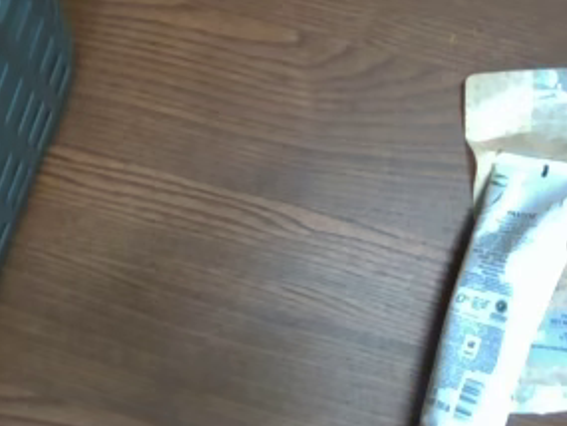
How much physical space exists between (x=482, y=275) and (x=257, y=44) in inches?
8.71

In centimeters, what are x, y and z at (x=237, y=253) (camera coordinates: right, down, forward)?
(-3.1, 2.8, 43.9)

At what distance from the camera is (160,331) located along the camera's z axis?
1.414ft

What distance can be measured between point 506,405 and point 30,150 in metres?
0.330

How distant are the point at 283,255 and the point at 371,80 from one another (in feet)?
0.455

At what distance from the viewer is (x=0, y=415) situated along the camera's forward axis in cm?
42.2

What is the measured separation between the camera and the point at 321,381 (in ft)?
1.402

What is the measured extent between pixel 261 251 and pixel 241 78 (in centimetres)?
12.3

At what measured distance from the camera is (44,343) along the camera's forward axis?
1.408ft

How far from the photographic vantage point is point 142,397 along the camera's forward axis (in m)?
0.425

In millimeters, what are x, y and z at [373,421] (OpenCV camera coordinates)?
(59, 137, 424)

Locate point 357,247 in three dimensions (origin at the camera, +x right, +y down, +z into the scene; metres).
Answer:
(0.050, 0.024, 0.441)

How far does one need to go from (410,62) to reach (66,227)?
26.6cm

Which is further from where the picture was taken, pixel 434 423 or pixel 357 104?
pixel 357 104

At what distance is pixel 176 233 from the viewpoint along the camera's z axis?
0.440 m

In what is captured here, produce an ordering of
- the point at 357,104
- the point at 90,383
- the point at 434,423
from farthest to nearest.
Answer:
the point at 357,104
the point at 90,383
the point at 434,423

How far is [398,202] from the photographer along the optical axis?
0.446 m

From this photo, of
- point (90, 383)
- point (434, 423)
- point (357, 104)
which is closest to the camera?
point (434, 423)

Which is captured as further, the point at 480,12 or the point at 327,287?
the point at 480,12

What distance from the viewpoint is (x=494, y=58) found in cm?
46.2

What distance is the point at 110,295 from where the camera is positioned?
0.434 m

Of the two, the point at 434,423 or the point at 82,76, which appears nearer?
the point at 434,423

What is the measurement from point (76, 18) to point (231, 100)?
0.416 ft
